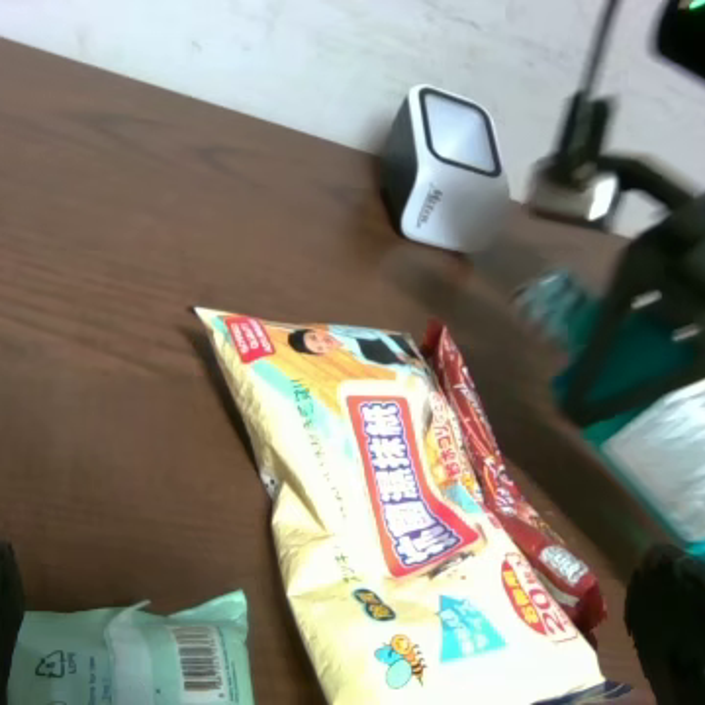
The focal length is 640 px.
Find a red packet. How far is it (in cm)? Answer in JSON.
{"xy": [563, 570], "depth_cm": 27.9}
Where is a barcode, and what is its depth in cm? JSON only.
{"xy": [196, 639], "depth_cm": 20.7}
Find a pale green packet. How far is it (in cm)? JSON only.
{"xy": [96, 657], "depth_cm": 19.0}
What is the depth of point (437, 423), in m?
0.31
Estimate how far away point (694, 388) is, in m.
0.26
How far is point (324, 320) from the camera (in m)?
0.39
